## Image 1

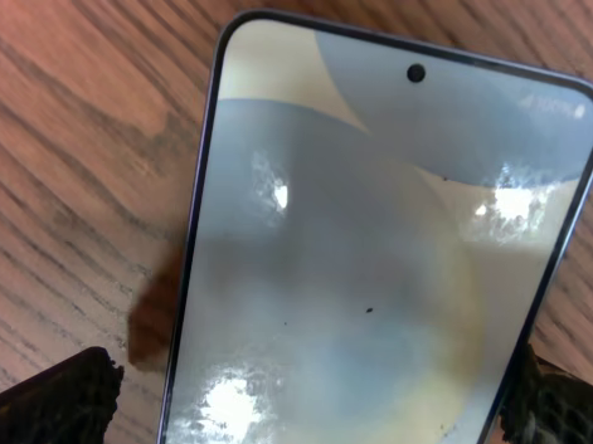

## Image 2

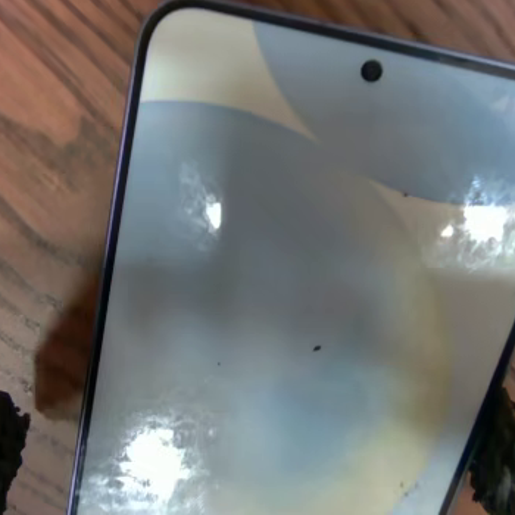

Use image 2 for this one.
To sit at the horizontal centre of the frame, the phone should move left.
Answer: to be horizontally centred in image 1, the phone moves left.
